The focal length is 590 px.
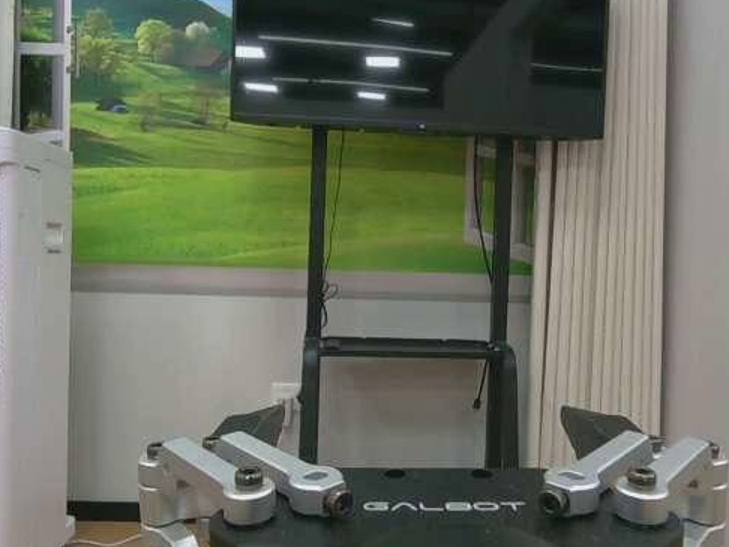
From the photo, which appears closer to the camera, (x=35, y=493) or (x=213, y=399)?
(x=35, y=493)

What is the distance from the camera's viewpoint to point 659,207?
1574mm

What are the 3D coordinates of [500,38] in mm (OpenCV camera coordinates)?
(345, -597, 1471)

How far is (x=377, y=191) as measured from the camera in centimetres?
173.6

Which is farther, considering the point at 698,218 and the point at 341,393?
the point at 341,393

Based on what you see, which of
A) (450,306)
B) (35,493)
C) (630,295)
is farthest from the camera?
(450,306)

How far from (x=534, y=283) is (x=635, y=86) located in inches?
23.93

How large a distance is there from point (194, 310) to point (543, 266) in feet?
3.343

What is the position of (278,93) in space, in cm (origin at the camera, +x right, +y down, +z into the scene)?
(-21.1, -44.7, 147.2)

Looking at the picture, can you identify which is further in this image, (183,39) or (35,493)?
(183,39)

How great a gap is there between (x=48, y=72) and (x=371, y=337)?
1.210 m

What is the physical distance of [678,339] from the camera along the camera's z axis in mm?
1552

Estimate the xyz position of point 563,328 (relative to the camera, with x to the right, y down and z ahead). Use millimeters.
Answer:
(554, 154, 1598)

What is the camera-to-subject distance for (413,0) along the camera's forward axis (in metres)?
1.462

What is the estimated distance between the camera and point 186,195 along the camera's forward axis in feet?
5.725

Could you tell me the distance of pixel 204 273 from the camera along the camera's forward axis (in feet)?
5.752

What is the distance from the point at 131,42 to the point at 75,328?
851mm

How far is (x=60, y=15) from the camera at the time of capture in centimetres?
173.2

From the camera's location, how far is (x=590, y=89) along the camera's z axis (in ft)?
4.861

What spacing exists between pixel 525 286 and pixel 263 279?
781mm

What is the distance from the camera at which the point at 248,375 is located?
1763mm

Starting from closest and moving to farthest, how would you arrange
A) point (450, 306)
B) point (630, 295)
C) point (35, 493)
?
point (35, 493), point (630, 295), point (450, 306)

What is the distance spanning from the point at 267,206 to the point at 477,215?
2.036 feet
